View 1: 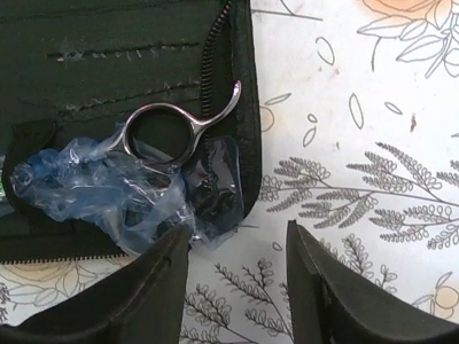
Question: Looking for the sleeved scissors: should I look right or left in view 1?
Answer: left

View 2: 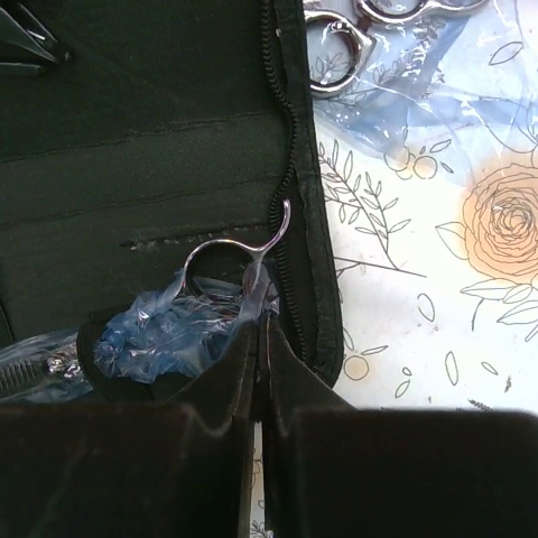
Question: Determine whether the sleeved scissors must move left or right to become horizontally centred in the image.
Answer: left

